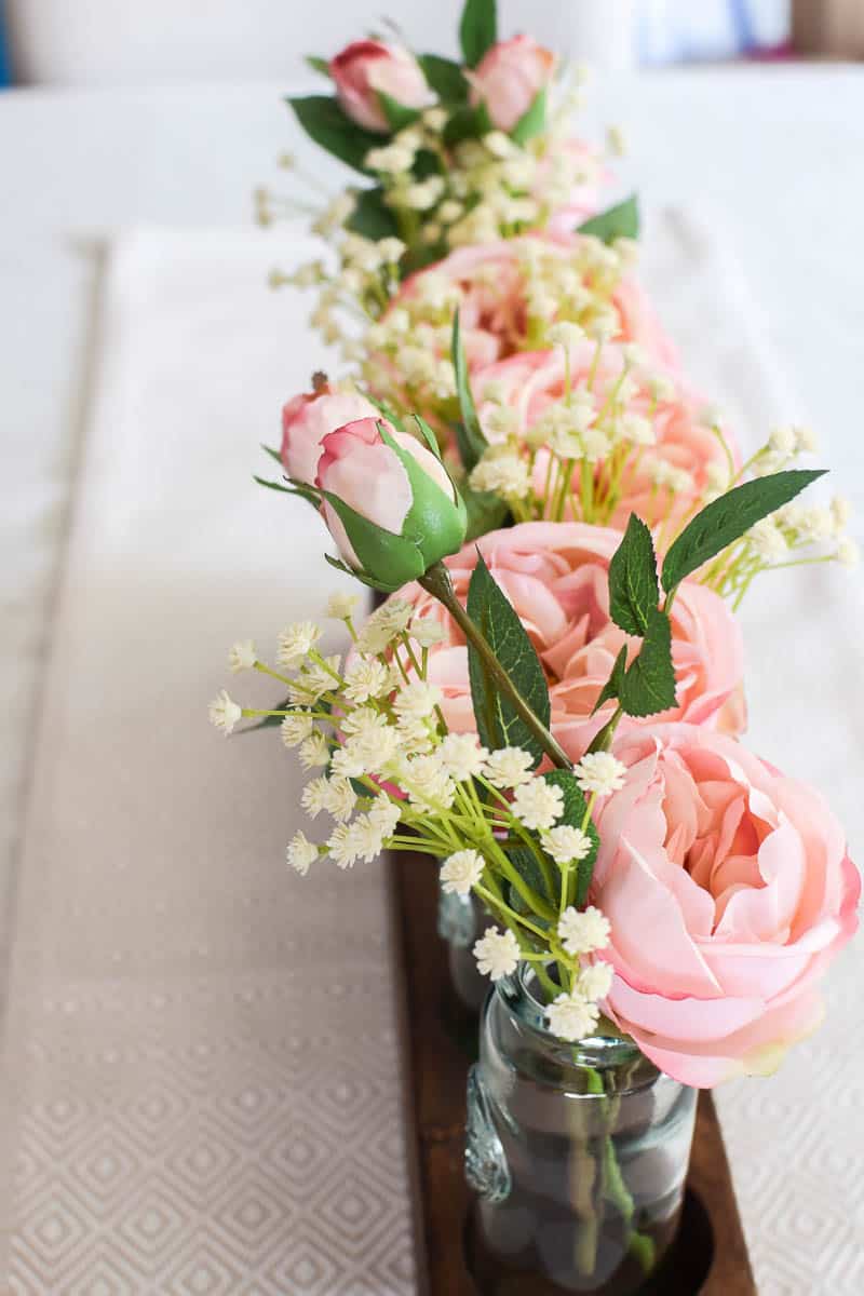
Seen from the camera, the pink rose bloom at (584, 631) lies at a depth of 62.9 cm.
The 3D distance between the clear glass jar at (461, 944) and the pink rose bloom at (584, 631) comes to 15.8 cm.
The estimated depth of the pink rose bud at (388, 501) from the camera is 52.5 cm.
